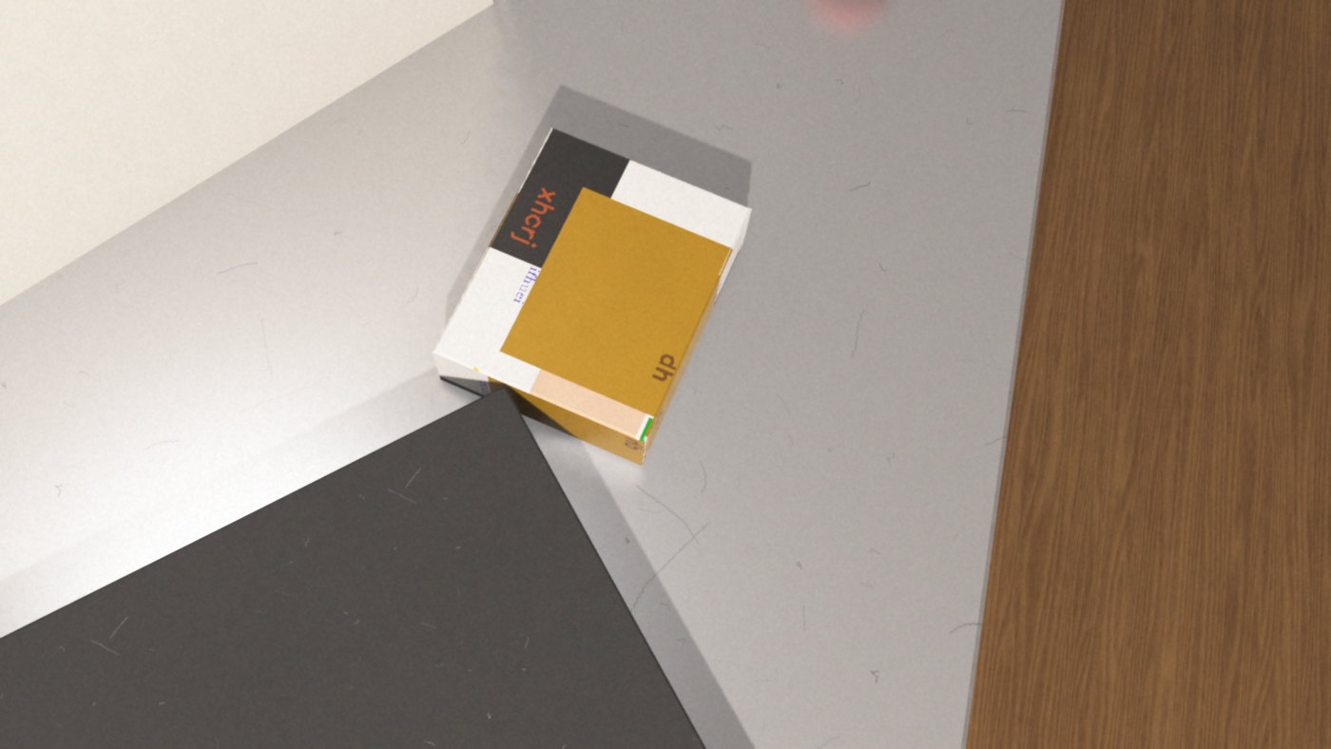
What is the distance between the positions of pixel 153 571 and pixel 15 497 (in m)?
0.070

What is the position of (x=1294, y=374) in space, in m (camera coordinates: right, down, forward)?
(0.705, -0.001, 1.505)

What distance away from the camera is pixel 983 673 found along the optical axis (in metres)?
1.370

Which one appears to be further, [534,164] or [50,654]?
[534,164]

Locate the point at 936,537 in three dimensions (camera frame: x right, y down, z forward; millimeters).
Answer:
(91, 54, 448)

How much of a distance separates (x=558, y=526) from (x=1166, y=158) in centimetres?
137.0

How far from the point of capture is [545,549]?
16.15 inches

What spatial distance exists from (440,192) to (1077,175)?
124.4cm

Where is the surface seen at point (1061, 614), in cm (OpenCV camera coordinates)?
(41.2, 25.0, 139.5)

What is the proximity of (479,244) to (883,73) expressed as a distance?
167 mm

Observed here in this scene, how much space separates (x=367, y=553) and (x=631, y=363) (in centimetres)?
10.2

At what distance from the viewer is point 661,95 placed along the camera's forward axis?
50.1 centimetres

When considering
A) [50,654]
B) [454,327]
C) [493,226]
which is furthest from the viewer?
[493,226]

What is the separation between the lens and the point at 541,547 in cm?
41.0

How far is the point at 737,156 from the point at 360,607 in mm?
212

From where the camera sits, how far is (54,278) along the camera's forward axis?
0.462 metres

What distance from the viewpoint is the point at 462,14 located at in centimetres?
50.3

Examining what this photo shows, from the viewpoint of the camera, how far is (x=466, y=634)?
400mm

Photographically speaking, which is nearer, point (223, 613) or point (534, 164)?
point (223, 613)

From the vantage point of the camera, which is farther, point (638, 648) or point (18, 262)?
point (18, 262)

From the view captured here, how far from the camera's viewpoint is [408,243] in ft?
1.555

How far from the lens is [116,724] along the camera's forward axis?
1.265 feet

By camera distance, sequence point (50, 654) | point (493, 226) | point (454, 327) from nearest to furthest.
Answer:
1. point (50, 654)
2. point (454, 327)
3. point (493, 226)
